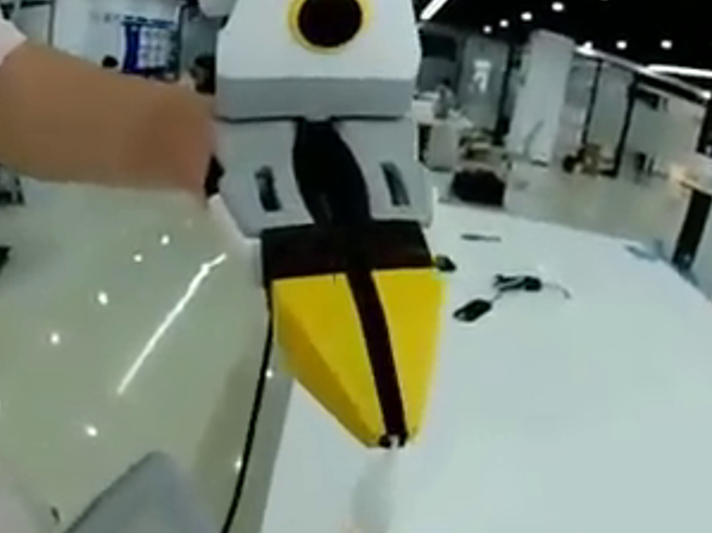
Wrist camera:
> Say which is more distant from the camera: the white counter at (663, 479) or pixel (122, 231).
pixel (122, 231)
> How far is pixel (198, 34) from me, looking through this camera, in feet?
about 21.2 feet
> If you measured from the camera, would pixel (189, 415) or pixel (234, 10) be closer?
pixel (234, 10)
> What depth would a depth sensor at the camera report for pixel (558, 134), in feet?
about 21.6 feet
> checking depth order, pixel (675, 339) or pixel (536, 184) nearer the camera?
pixel (675, 339)
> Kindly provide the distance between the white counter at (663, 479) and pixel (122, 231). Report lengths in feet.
about 13.9 feet
